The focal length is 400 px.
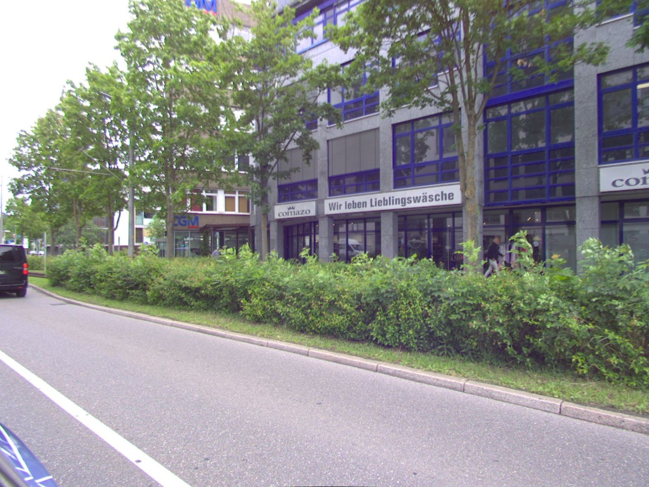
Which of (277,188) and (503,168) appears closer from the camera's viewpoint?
(503,168)

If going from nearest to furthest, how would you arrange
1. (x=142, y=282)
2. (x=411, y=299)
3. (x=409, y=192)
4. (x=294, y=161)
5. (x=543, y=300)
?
(x=543, y=300)
(x=411, y=299)
(x=142, y=282)
(x=409, y=192)
(x=294, y=161)

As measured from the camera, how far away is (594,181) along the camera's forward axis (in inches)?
487

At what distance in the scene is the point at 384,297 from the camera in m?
5.75

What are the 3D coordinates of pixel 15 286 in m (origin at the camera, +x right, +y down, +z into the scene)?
(-10.16, 1.36, 13.51)

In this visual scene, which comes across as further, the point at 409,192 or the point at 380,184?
the point at 380,184

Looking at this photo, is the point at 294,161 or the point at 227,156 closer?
the point at 227,156

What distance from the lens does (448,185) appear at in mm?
15575

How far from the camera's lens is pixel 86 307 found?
1212 centimetres

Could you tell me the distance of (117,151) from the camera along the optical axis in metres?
29.5

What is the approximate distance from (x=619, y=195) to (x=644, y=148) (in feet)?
6.52

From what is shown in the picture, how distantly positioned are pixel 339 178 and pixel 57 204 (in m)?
29.7

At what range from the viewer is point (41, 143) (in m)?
35.9

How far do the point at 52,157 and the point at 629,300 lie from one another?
39015 mm

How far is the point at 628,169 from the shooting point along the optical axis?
11669 millimetres

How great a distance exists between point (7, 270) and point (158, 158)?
13.1 meters

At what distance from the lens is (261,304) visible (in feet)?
25.5

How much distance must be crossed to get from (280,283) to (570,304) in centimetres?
496

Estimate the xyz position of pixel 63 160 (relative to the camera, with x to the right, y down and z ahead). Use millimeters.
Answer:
(-19712, -6074, 30915)

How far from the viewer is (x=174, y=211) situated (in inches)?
838

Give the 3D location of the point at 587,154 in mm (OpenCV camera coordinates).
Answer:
(8245, -2698, 12484)

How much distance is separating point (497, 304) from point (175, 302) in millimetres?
7725

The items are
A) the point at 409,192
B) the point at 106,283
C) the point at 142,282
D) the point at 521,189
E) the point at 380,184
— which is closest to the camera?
the point at 142,282
